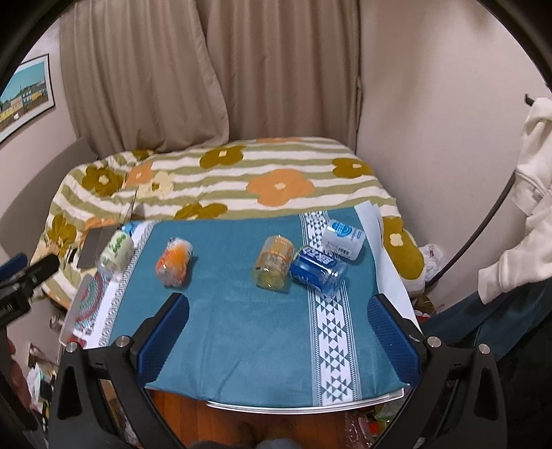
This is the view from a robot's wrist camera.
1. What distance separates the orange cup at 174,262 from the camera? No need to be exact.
The distance from the camera to the orange cup at 174,262 is 36 centimetres.
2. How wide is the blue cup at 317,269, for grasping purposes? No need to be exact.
The real-world width of the blue cup at 317,269 is close to 9 centimetres.
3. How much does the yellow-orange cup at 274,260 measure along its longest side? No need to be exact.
The longest visible dimension of the yellow-orange cup at 274,260 is 10 centimetres.
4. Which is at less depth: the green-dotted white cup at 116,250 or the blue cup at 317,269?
Weighing the green-dotted white cup at 116,250 against the blue cup at 317,269 for camera distance, the nearer is the blue cup.
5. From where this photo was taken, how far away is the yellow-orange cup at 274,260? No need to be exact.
The range from the camera to the yellow-orange cup at 274,260 is 35 centimetres.
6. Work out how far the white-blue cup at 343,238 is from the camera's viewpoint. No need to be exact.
The depth of the white-blue cup at 343,238 is 38 centimetres.
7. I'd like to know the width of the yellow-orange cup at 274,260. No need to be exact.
The yellow-orange cup at 274,260 measures 6 centimetres across.
